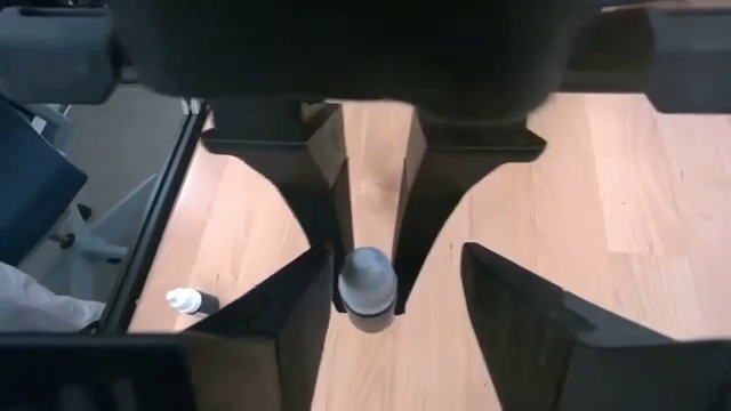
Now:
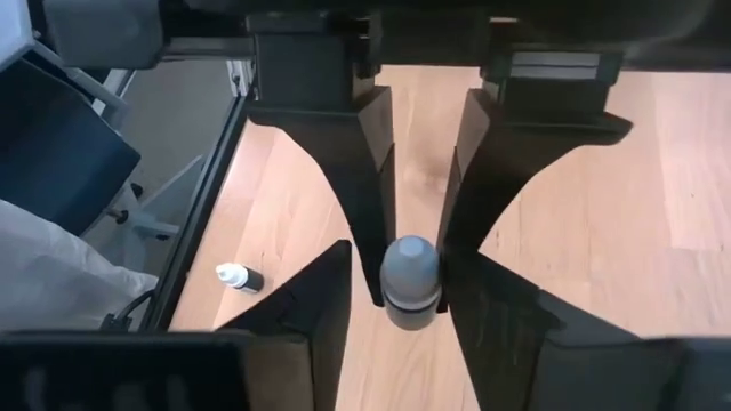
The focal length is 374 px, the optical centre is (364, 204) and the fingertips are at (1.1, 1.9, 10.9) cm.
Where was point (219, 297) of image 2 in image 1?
[172, 323]
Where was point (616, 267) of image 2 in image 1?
[562, 271]
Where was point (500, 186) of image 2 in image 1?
[441, 200]
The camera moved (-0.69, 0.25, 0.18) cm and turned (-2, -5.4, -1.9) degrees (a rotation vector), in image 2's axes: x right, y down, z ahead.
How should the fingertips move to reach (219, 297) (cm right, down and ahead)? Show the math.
Match in image 1: (172, 323)
Lens distortion: small
Without the rotation = (172, 323) rotated by (2, 5.4, 1.9) degrees = (213, 299)
Shift in x = 213 − 219 = -6 px, too small to triangulate
Estimated depth ≈ 32.6 cm
Right of the camera = (x − centre x) × depth / focal length = (219 − 364) × 32.6 / 374 = -12.6 cm
Down from the camera = (y − centre y) × depth / focal length = (297 − 204) × 32.6 / 374 = 8.1 cm
Offset = (right, down, depth) − fingertips = (-12.6, 8.1, 32.6) − (1.1, 1.9, 10.9) = (-13.7, 6.2, 21.7) cm
Between the fingers? no
